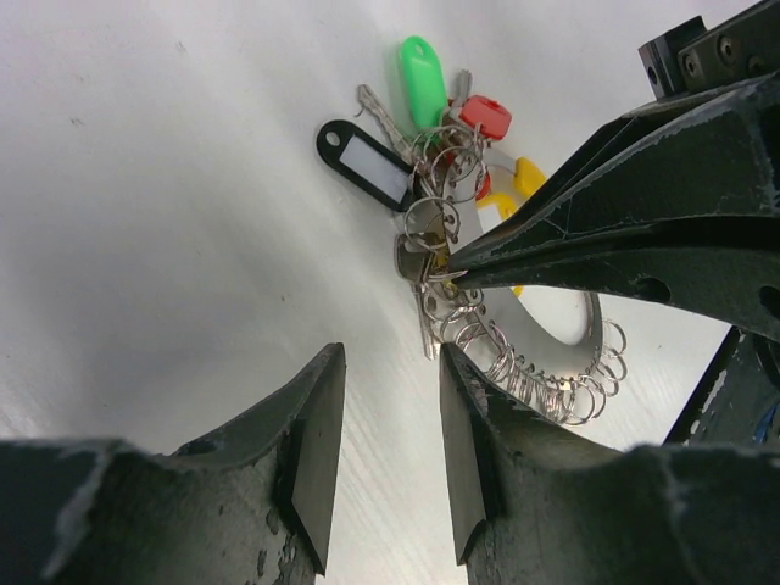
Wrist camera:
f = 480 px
length (the green-tagged key at (421, 66)): 4.0 cm
the green-tagged key at (421, 66) depth from viewpoint: 20.2 cm
